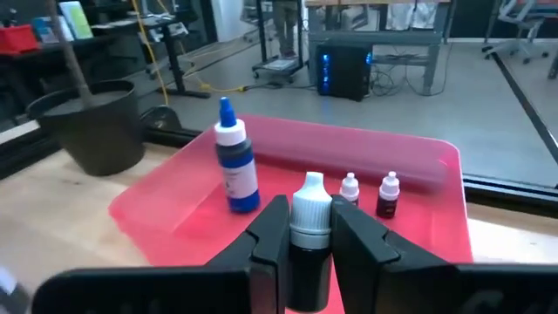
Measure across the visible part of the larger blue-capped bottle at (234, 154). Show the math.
Real size ≈ 3.2 cm
Opposite edges: (218, 157), (252, 151)
Apparent size = √((252 - 218)² + (157 - 151)²) = 35 px
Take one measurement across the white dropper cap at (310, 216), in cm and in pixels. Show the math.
Real size ≈ 2.8 cm
Opposite edges: (308, 249), (313, 172)
Apparent size = √((313 - 308)² + (249 - 172)²) = 77 px
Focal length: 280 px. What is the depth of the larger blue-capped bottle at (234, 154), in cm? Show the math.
Distance = focal length × real size / apparent size = 280 × 3.2 / 35 = 25.6 cm
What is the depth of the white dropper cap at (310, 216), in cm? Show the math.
Distance = focal length × real size / apparent size = 280 × 2.8 / 77 = 10.2 cm
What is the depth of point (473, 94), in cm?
251.6
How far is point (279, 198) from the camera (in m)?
0.102
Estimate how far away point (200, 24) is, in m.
4.273
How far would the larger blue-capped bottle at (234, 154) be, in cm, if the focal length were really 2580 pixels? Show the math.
Distance = focal length × real size / apparent size = 2580 × 3.2 / 35 = 235.9 cm
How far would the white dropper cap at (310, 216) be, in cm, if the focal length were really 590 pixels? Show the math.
Distance = focal length × real size / apparent size = 590 × 2.8 / 77 = 21.5 cm
